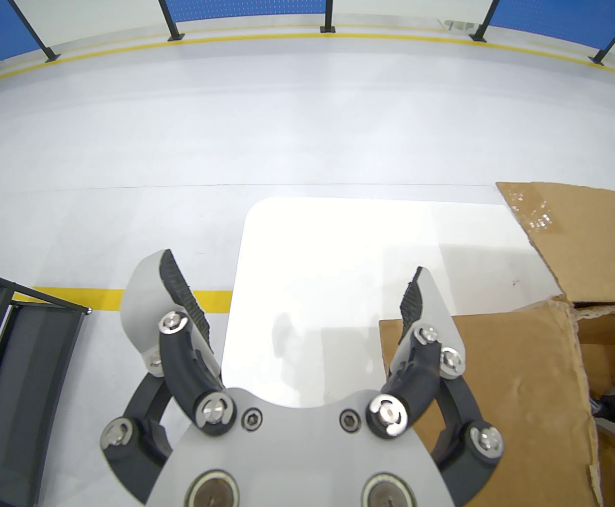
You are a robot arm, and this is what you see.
What is the distance between the camera and the point at (x=84, y=351)?
A) 128.7 centimetres B) 192.5 centimetres C) 86.0 centimetres D) 57.5 centimetres
C
Please report the distance between the lens and the point at (x=312, y=306).
A) 50.9 centimetres B) 10.2 centimetres C) 29.8 centimetres D) 17.4 centimetres
C
quick q: the point at (x=326, y=61) farther from cam than the point at (x=151, y=247)?
A) Yes B) No
A
the depth at the point at (x=215, y=194)?
A) 227.0 centimetres B) 65.8 centimetres C) 122.2 centimetres
C
